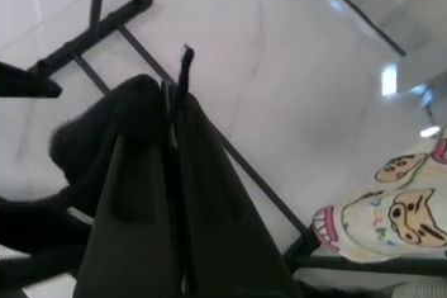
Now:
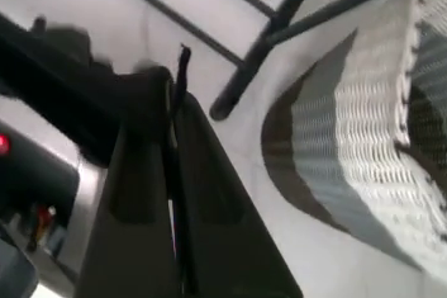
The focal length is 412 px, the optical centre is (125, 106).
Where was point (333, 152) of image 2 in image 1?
out of view
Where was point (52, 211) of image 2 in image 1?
out of view
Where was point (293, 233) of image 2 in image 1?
out of view
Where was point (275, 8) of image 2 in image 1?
[306, 227]
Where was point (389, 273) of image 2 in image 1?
out of view
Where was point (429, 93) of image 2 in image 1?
out of view
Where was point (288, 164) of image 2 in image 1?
out of view
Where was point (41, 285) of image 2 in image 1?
out of view
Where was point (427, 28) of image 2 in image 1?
out of view
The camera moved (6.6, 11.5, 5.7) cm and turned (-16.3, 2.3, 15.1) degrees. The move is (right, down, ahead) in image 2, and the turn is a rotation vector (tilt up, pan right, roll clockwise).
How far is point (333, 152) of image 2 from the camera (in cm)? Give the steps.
In image 1: out of view, so can't triangulate
Depth by eye ≈ 62.4 cm
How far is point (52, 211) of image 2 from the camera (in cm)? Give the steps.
In image 1: out of view, so can't triangulate
Depth by eye ≈ 70.9 cm
